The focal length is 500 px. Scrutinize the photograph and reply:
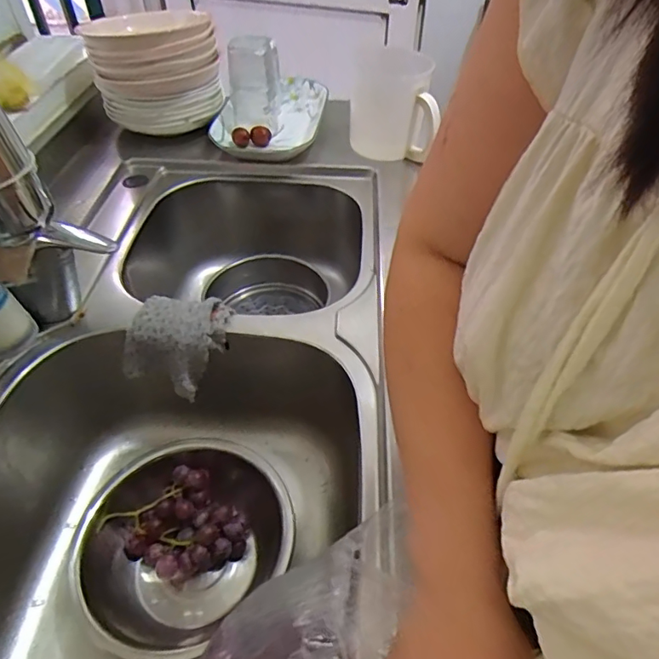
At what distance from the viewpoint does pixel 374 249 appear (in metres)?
0.671

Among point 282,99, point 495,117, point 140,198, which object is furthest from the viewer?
point 282,99

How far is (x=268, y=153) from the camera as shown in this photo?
789 millimetres

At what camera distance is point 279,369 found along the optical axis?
598 mm

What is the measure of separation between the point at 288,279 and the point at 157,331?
1.073ft

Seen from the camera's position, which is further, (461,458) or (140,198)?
(140,198)

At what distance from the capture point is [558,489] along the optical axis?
0.220 metres

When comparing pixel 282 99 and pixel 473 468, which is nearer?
pixel 473 468

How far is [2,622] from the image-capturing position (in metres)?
0.504

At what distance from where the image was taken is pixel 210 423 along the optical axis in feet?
2.231

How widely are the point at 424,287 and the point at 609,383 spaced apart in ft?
0.436

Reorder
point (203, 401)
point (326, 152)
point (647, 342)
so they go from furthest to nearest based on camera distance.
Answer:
point (326, 152) > point (203, 401) > point (647, 342)

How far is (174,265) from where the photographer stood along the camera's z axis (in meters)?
0.876

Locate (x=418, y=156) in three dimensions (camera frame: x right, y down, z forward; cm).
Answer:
(14.7, -28.7, 82.6)

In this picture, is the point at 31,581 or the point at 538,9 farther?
the point at 31,581

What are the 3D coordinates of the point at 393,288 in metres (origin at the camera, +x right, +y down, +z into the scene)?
(0.043, -0.028, 0.335)

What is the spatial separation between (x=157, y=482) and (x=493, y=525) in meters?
0.451

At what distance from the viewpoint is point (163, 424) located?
0.665 m

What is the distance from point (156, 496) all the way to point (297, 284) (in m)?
0.397

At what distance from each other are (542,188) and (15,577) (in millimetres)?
608

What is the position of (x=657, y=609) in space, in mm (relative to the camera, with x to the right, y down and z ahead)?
(105, 89, 159)

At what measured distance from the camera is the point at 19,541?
0.535m

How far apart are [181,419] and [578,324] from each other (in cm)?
57.3
